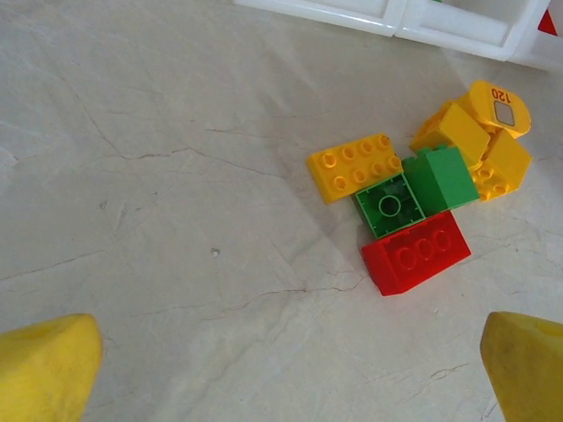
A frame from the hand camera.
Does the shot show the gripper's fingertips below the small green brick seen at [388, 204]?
yes

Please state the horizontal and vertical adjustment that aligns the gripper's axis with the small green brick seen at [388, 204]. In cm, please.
6.2 to the right; 3.9 down

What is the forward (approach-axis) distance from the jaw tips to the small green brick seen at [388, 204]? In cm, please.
14.1

